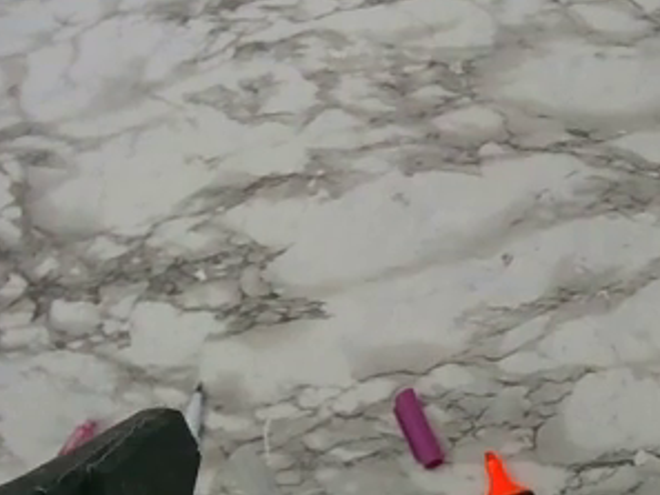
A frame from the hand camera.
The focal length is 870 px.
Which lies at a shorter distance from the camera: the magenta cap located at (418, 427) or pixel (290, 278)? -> the magenta cap located at (418, 427)
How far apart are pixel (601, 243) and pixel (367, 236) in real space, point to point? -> approx. 5.3 inches
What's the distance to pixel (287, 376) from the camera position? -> approx. 18.9 inches
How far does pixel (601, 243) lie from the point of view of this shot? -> approx. 18.0 inches
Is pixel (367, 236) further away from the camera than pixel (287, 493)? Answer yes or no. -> yes
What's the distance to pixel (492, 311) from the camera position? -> approx. 18.0 inches
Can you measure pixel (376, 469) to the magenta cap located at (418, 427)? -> approx. 1.2 inches
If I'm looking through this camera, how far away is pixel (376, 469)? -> approx. 17.0 inches
